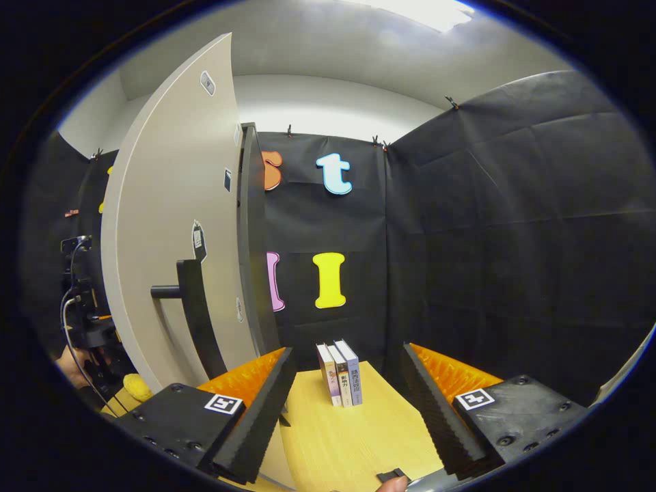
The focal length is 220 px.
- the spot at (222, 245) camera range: 32.4 cm.
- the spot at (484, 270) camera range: 61.5 cm.
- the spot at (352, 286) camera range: 118.0 cm.
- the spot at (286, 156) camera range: 112.9 cm.
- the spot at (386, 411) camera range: 49.9 cm.
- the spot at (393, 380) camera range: 109.0 cm.
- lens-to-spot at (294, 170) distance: 113.4 cm.
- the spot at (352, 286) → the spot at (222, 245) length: 94.3 cm.
